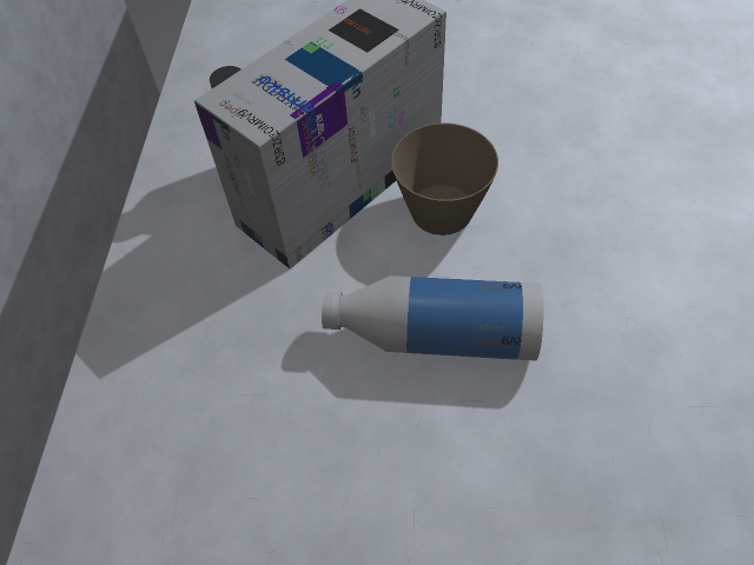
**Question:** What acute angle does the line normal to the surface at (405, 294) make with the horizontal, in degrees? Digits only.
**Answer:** 89

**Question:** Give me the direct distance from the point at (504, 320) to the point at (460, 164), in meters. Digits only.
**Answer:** 0.186

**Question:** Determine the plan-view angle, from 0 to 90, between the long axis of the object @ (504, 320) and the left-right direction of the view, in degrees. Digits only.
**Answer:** 5

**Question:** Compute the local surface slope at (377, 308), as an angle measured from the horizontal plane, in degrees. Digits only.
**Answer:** 36

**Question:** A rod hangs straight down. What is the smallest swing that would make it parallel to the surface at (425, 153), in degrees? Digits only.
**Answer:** 14

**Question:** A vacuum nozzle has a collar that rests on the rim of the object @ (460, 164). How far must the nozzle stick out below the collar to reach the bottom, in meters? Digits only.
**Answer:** 0.063

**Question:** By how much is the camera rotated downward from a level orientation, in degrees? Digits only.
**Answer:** 56

